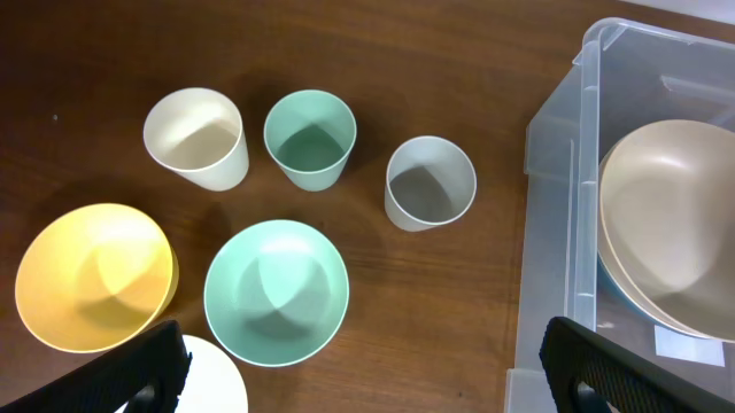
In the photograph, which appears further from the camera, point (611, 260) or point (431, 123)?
point (431, 123)

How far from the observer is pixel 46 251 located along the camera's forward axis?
1.038ft

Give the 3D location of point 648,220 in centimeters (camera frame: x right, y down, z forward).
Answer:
(29.0, 1.4, 38.3)

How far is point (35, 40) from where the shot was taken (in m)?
0.409

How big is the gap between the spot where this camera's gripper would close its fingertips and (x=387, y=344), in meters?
0.275

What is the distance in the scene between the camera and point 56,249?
322 mm

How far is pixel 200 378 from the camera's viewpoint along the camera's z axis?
12.55 inches

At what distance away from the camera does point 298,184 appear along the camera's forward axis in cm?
36.4

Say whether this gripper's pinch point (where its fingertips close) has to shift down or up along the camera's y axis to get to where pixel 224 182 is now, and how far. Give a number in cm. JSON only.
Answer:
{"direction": "up", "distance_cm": 5.7}

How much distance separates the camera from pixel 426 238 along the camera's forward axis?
38.4 cm

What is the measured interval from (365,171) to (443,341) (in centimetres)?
18.8

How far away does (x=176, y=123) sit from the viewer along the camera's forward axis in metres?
0.332

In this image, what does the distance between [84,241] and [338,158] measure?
0.814 feet

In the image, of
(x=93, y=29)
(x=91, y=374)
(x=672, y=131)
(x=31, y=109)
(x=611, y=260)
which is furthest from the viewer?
(x=93, y=29)

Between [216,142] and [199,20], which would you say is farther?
[199,20]

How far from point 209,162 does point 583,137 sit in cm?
33.6

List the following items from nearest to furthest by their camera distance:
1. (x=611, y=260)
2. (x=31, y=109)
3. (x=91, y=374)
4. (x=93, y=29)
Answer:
(x=91, y=374), (x=611, y=260), (x=31, y=109), (x=93, y=29)

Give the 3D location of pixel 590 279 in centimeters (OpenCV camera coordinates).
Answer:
(14.6, 4.7, 24.4)

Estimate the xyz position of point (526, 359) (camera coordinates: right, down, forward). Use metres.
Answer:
(0.137, 0.133, 0.323)

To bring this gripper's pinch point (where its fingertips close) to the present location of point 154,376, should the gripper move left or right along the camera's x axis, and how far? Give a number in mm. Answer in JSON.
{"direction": "left", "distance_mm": 46}

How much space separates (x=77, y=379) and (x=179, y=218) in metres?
0.334

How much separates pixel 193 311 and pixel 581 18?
577 mm

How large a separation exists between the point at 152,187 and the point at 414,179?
0.266 meters

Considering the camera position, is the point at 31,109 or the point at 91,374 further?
the point at 31,109

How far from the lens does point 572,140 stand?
11.44 inches

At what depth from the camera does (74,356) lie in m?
0.327

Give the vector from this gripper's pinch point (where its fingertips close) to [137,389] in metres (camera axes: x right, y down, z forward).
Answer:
(-0.047, 0.004, -0.020)
